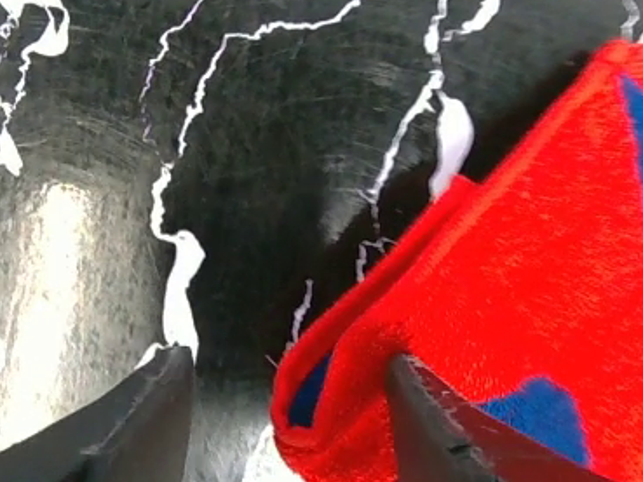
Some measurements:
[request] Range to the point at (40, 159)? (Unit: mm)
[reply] Estimated at 157 mm.
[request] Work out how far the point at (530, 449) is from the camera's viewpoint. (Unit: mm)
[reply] Looks like 92 mm.
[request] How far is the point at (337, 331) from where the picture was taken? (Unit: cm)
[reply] Estimated at 15.3 cm.
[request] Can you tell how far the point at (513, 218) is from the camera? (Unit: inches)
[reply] Its depth is about 6.0 in.
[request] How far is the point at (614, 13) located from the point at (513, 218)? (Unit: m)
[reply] Close to 0.063 m.
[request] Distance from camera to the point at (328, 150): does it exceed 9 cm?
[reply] yes
